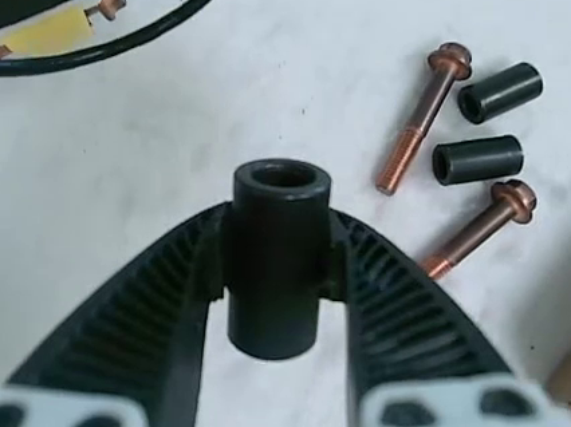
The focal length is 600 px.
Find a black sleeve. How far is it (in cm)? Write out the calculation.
Location: (279, 257)
Endpoints: (276, 158), (276, 360)
Apparent size = 360 - 158 = 202 px
Physical size ~ 4.2 cm
Distance from the camera = focal length * physical size / apparent size = 600 * 4.2 / 202 = 12.5 cm
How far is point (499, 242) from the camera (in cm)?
25.7
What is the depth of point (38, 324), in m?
0.217
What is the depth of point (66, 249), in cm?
22.7
